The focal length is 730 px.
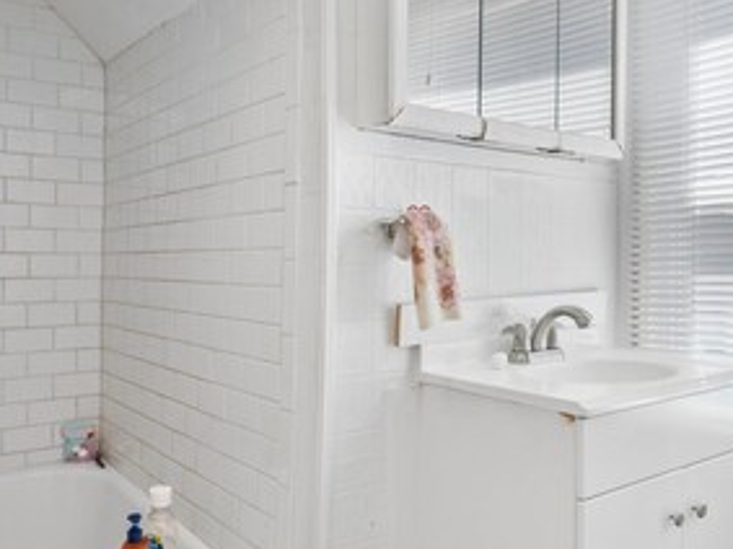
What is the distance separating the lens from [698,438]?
1587 millimetres

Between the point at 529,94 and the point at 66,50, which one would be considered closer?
the point at 529,94

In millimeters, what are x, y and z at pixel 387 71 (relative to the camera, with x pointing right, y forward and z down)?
(40, 1517, -413)

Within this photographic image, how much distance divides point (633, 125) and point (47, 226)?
190 cm

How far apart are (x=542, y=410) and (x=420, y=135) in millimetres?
669

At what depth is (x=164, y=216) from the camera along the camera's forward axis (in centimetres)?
213

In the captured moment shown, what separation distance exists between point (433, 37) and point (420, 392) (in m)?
0.79

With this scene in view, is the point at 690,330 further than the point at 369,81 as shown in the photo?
Yes

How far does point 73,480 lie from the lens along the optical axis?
2.39 meters

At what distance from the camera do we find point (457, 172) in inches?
69.5

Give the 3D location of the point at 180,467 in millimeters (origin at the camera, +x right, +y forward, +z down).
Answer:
(-520, 2002, 537)

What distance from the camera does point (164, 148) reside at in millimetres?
2133

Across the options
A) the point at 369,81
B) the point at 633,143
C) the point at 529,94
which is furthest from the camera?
the point at 633,143

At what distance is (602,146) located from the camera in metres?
1.95

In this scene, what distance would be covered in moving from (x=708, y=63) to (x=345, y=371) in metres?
1.29

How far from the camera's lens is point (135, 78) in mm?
2340

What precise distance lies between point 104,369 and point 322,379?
4.39 ft

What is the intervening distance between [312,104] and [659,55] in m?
1.11

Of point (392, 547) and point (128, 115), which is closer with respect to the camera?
point (392, 547)

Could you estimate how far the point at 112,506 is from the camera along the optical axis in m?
2.27

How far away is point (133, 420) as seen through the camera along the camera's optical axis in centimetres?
231

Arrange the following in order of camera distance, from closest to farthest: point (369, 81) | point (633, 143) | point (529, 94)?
1. point (369, 81)
2. point (529, 94)
3. point (633, 143)

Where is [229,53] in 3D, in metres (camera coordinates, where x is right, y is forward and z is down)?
(-0.34, 1.84, -0.55)
